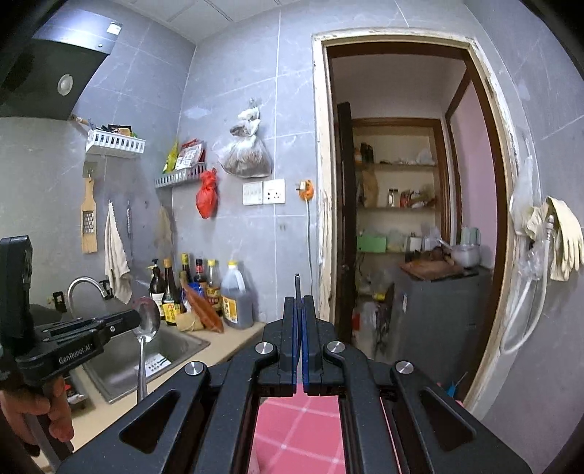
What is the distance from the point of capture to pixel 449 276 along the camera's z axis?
0.927 metres

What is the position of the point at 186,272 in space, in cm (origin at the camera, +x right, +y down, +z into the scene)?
(-48.0, 11.7, 92.5)

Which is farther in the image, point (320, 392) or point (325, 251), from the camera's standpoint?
point (325, 251)

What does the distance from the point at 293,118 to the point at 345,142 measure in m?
0.848

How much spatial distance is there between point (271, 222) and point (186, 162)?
44.6 cm

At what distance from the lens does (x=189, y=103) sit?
0.922m

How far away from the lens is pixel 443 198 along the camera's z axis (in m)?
1.561

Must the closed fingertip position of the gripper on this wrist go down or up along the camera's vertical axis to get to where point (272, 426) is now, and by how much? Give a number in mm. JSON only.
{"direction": "down", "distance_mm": 333}

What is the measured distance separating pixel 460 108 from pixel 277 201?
1.505m

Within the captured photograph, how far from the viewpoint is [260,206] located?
2.666 feet

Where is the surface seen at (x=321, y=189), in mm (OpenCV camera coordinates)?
(93, -192, 734)

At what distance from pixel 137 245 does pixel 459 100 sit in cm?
212.4

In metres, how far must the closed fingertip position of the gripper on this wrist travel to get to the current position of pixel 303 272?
0.653

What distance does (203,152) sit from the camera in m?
0.893

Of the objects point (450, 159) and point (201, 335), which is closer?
point (201, 335)

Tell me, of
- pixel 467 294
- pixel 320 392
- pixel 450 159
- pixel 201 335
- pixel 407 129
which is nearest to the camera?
pixel 320 392

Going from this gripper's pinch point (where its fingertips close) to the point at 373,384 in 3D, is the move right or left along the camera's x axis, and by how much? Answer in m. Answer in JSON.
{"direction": "right", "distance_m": 0.024}

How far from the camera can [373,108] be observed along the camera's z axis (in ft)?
5.514

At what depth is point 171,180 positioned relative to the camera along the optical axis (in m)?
0.836

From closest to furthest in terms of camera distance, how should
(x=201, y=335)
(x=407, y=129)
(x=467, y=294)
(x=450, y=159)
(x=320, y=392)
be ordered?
(x=320, y=392) → (x=201, y=335) → (x=467, y=294) → (x=450, y=159) → (x=407, y=129)

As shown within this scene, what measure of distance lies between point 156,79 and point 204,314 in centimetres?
115.7

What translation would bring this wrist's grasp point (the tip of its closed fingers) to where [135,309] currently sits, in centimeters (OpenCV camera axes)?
(-16.2, 2.8, 5.2)

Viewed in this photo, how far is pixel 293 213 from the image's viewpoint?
2.523ft

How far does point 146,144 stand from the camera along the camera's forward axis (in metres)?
0.806

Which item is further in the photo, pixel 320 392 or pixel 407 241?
pixel 407 241

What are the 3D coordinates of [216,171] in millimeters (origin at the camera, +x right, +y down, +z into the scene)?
(-321, -317, 874)

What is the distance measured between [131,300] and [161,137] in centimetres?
78.5
